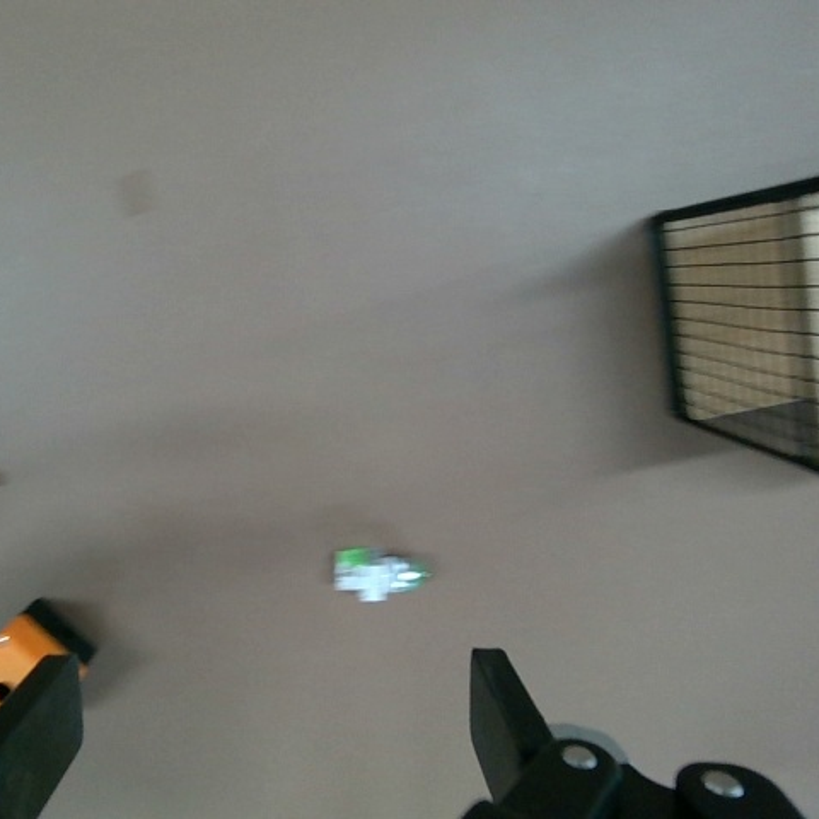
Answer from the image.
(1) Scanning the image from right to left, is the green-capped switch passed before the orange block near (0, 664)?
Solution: yes
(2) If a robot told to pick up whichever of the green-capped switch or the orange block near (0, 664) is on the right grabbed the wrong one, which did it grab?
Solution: the orange block
